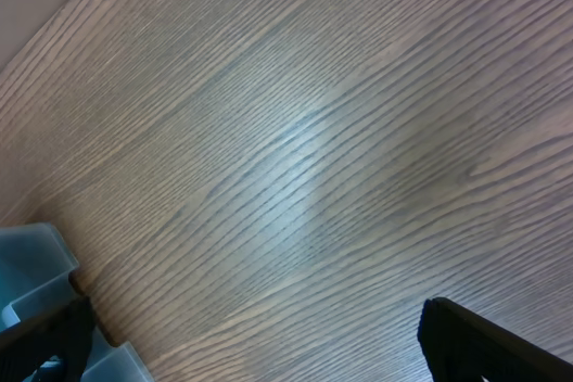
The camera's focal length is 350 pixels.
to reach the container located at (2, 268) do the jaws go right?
No.

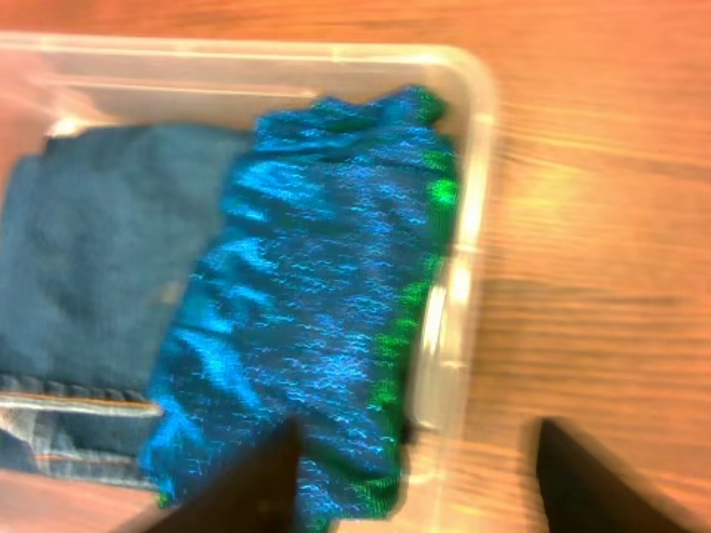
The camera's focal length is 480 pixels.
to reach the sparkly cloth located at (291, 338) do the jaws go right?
No.

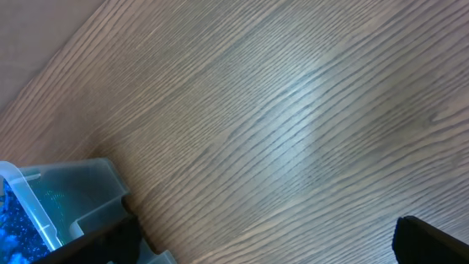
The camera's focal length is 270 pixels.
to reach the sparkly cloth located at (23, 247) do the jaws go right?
No.

